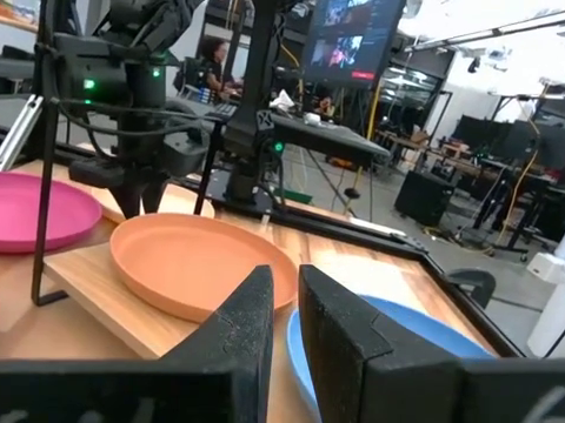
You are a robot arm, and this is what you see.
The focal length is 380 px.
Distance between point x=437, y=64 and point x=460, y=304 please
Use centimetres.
494.7 cm.
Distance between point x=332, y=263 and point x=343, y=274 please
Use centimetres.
3.0 cm.
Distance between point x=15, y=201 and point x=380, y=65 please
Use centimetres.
91.1 cm.
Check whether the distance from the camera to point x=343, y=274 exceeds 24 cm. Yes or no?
Yes.
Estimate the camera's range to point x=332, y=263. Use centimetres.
60.0 cm.
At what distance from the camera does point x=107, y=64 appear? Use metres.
0.366 m.
